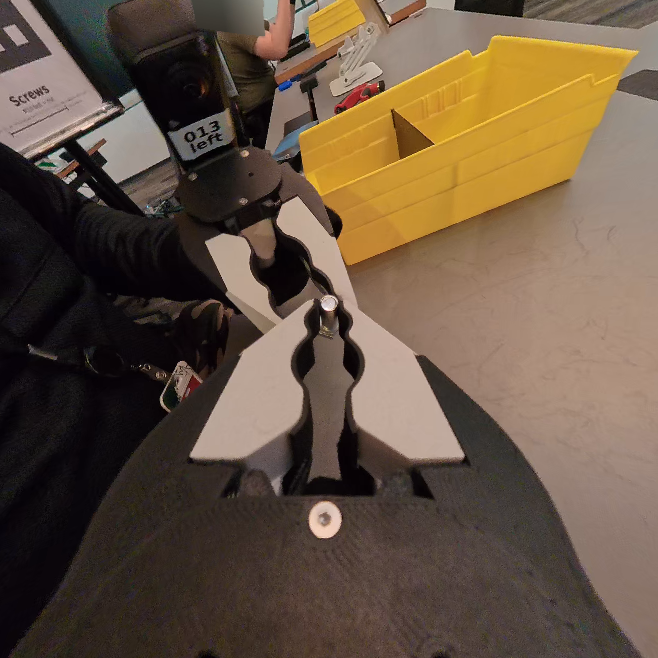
Estimate the true distance between the surface at (152, 305) and the dark divider seen at (409, 137). Report lengths in millimetres. -> 2097
For this image, determine the depth of the dark divider seen at (409, 137). Report lengths in millimetres. -> 363
How far is it from the surface at (504, 629) over to the surface at (52, 433), in millimetres? -> 257
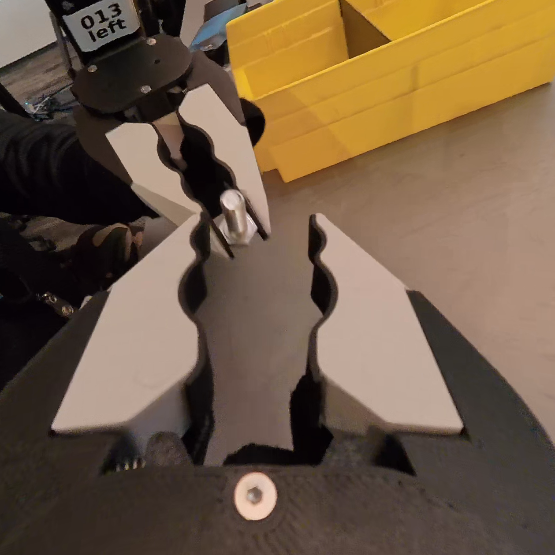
Estimate the true distance between the bolt seen at (233, 212) and the yellow divided bin seen at (410, 84). Report lengths in millimetres. -> 239
For this image, determine the depth of the yellow divided bin seen at (410, 84). Report lengths in millimetres. -> 294
How far is it from the surface at (245, 420) over to the surface at (162, 296), in millimetres? -> 178
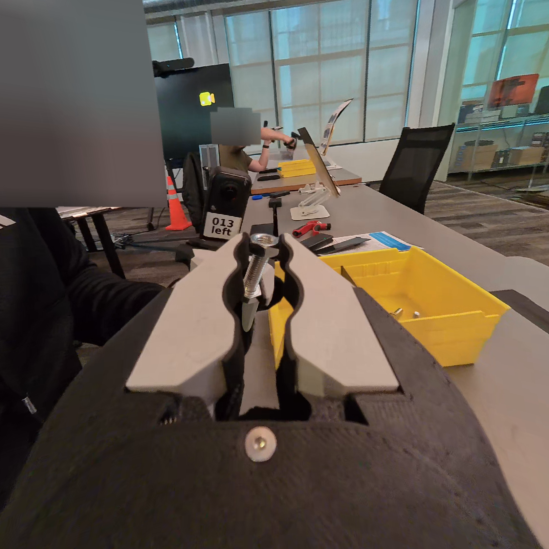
Estimate the true distance between the surface at (538, 456) and the nut seen at (265, 242). Report lengths in millimetres. -> 364
For this image, determine the depth of the grey bench seen at (508, 424). Report lengths in millimetres. -> 319
How far is it from the yellow bin seen at (443, 345) over to the surface at (296, 200), in millimetres? -> 1290
